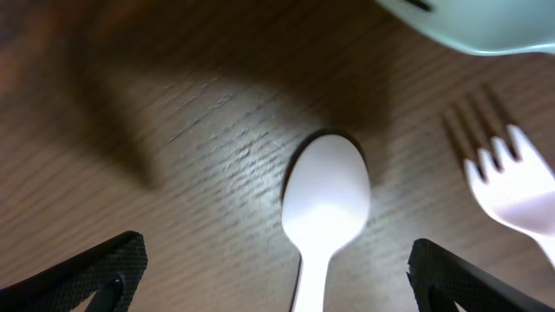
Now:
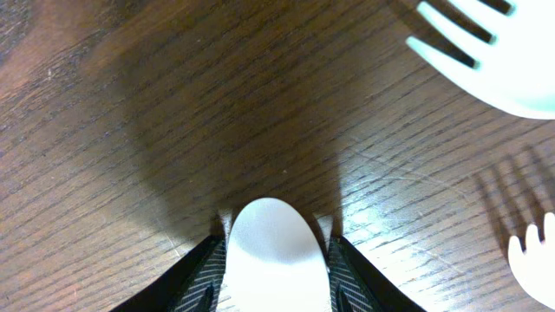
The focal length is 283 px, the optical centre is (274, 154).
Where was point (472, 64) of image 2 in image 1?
[430, 11]
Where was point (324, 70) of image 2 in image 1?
[302, 24]
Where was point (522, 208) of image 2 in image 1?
[482, 141]
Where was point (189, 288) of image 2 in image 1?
on the gripper
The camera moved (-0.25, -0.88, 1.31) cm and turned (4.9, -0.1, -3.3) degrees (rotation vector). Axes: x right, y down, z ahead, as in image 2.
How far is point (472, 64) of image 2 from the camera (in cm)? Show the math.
Match in image 1: (430, 11)
Lens distortion: small
Without the rotation = (430, 11) rotated by (-4.9, 0.1, 3.3) degrees = (432, 49)
Parallax in x = 432 - 472 = -40 px
Pixels from centre = 432 - 274 = 158 px
Depth = (focal length * move right - pixels from centre * move ahead) / parallax = (283 * (-0.25) - 158 * 1.31) / (-40) = (-70.75 - 206.98) / (-40) = -277.73 / (-40) = 6.9 cm
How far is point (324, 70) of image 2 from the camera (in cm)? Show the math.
Match in image 1: (302, 24)
Lens distortion: small
Without the rotation = (302, 24) rotated by (-4.9, 0.1, 3.3) degrees = (308, 54)
Parallax in x = 308 - 324 = -16 px
Pixels from centre = 308 - 274 = 34 px
Depth = (focal length * move right - pixels from centre * move ahead) / parallax = (283 * (-0.25) - 34 * 1.31) / (-16) = (-70.75 - 44.54) / (-16) = -115.29 / (-16) = 7.2 cm
